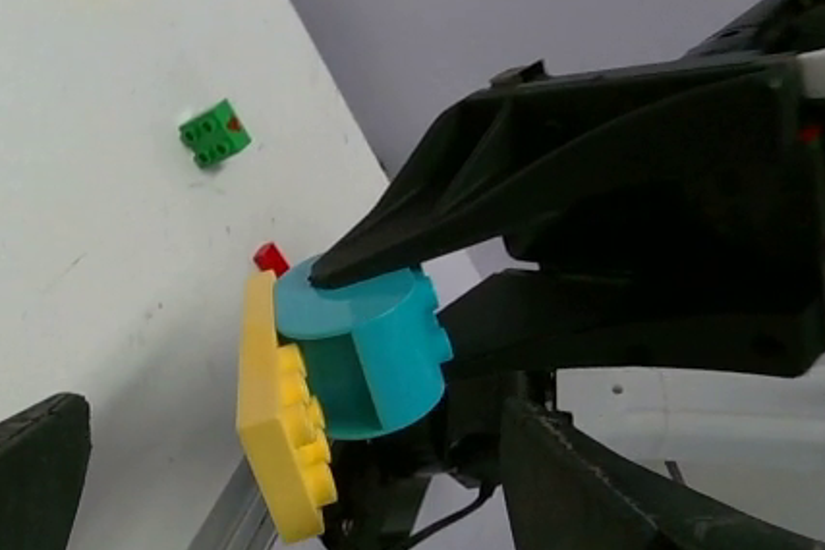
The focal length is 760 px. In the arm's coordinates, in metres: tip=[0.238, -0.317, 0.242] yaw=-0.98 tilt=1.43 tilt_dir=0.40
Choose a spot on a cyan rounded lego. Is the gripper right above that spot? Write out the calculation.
Cyan rounded lego: at (373, 342)
Going straight down, the gripper lands at: (256, 419)
Offset right in the picture ~ 0.035 m
Offset up in the picture ~ 0.028 m
Picture right, in the arm's axes = (cos(yaw), sin(yaw)) = (cos(-0.98), sin(-0.98)) = (0.557, -0.830)
Picture up, in the arm's axes = (-sin(yaw), cos(yaw)) = (0.830, 0.557)
Move = offset right * picture right + offset up * picture up = 0.035 * (0.557, -0.830) + 0.028 * (0.830, 0.557) = (0.043, -0.013) m
Goal = tip + move = (0.238, -0.317) + (0.043, -0.013) = (0.281, -0.330) m
Length of the move = sqrt(0.043**2 + (-0.013)**2) = 0.045 m
Lined up (within 0.02 m)? 0.045 >= 0.02, so no
